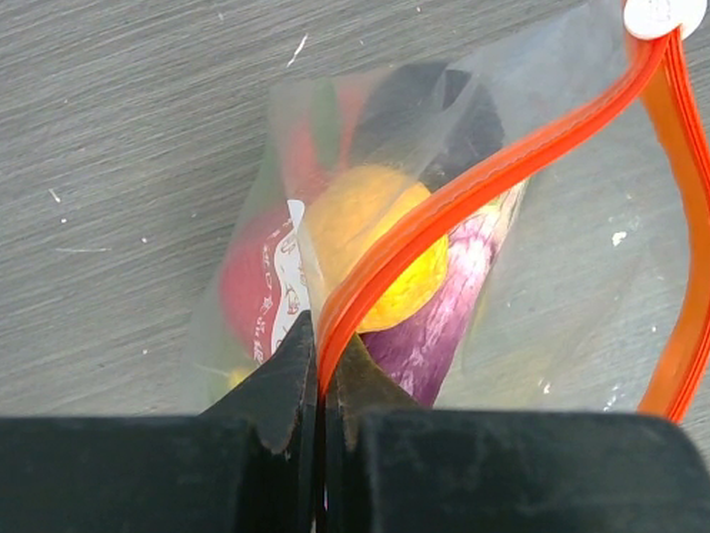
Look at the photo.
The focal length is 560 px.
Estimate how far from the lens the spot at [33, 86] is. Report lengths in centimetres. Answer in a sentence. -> The range from the camera to the spot at [33, 86] is 35.7 cm.
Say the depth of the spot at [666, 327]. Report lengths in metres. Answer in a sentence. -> The spot at [666, 327] sits 0.368 m from the camera.
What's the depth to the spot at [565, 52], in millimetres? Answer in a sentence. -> In this image, the depth of the spot at [565, 52] is roughly 368 mm.
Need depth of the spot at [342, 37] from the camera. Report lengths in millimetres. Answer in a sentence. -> The depth of the spot at [342, 37] is 362 mm.
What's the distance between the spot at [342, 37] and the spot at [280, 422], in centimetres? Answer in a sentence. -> The spot at [280, 422] lies at a distance from the spot at [342, 37] of about 33.2 cm.
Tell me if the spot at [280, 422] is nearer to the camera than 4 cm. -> No.
